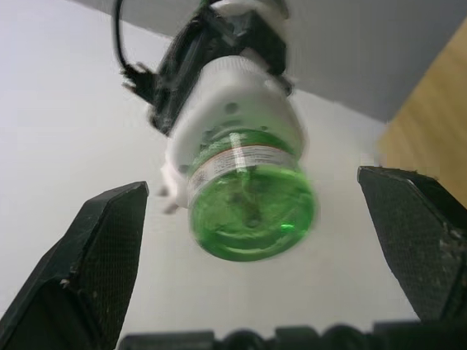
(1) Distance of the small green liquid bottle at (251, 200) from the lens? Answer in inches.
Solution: 4.6 in.
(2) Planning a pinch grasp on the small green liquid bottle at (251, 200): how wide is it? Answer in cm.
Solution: 4.3 cm.
